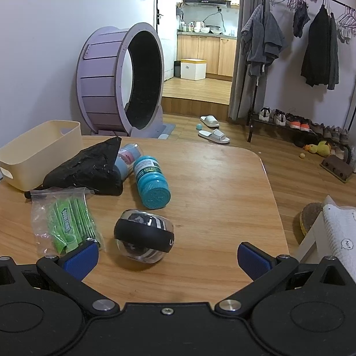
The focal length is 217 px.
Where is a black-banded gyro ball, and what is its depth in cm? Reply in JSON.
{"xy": [144, 235], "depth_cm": 22.0}
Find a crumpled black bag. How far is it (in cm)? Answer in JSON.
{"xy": [86, 170], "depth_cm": 34.4}
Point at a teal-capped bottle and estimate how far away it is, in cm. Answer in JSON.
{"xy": [152, 183], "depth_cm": 31.4}
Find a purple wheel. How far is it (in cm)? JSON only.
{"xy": [118, 81], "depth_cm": 100.2}
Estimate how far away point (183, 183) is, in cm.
38.4
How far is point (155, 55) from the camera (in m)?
1.440
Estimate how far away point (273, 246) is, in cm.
27.6
